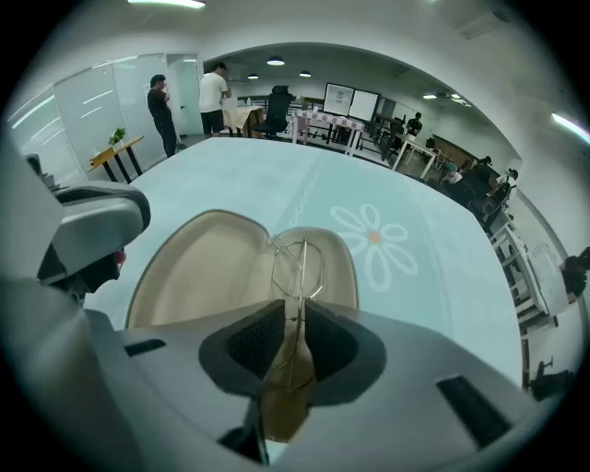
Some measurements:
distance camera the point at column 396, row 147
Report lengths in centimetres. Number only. 287
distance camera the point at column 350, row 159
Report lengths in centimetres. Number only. 39
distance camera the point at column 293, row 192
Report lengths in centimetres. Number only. 24
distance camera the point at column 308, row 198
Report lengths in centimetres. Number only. 23
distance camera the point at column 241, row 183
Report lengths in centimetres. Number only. 25
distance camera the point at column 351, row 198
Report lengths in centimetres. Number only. 24
